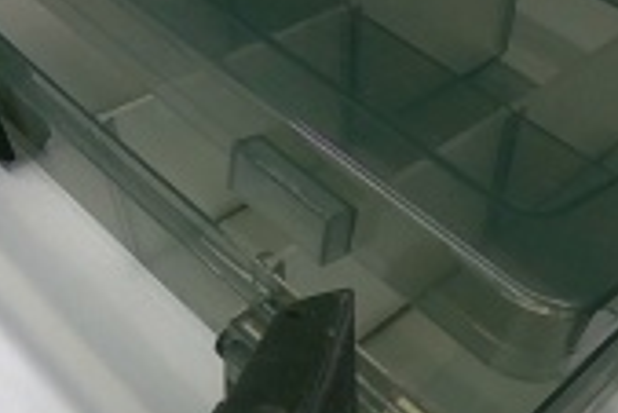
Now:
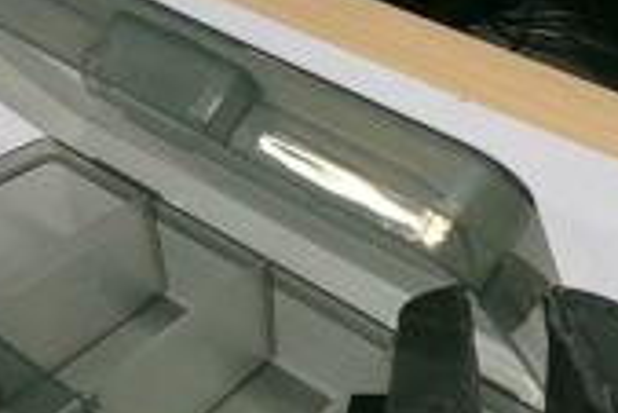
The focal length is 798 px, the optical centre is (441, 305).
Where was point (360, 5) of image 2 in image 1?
out of view
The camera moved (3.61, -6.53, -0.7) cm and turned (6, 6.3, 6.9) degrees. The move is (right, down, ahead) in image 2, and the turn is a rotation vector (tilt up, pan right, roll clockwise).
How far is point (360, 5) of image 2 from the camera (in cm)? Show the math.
Same point in image 1: out of view, so can't triangulate
Estimated depth ≈ 49.4 cm
